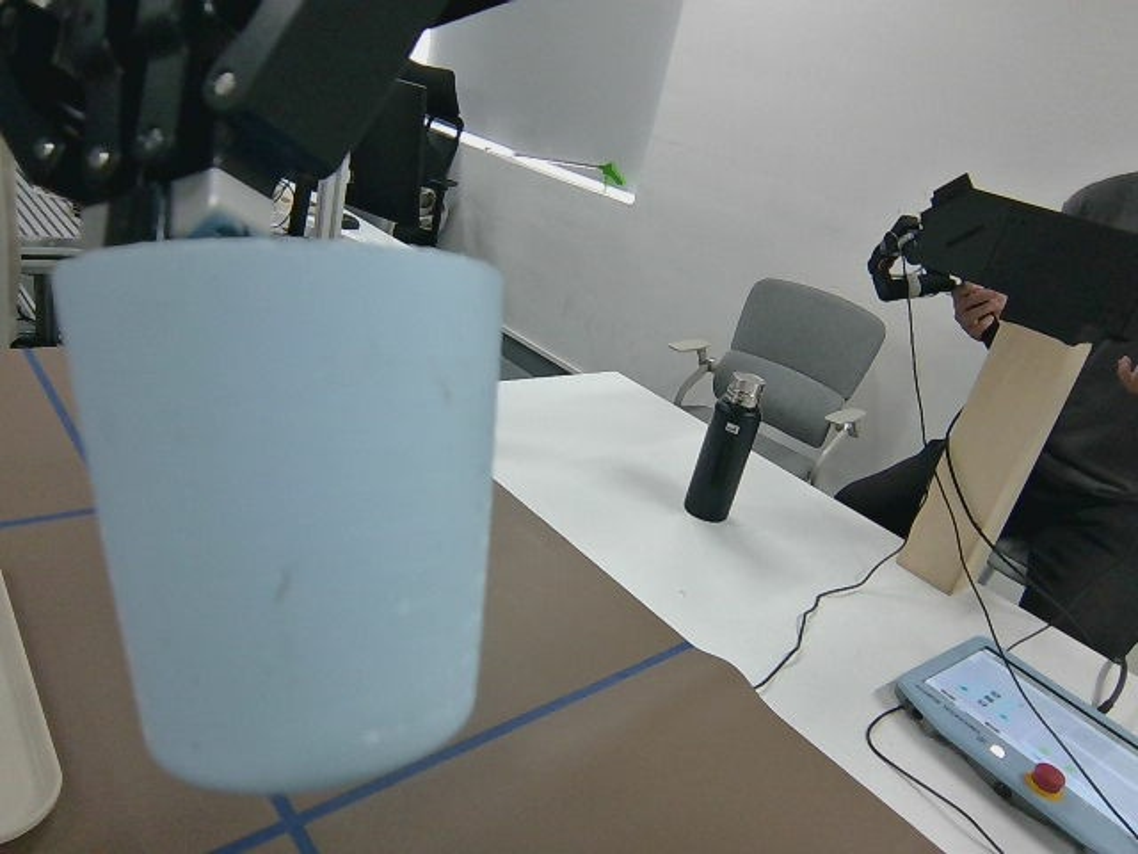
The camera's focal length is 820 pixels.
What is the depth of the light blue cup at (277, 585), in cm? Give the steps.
Physical size ≈ 11.6 cm
Endpoints: (277, 241), (277, 790)
Size in the image = 790 - 241 = 549 px
Depth = focal length × physical size / size in the image = 820 × 11.6 / 549 = 17.3 cm
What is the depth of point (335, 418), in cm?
16.6
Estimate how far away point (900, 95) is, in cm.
250.7
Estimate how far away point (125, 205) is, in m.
0.20
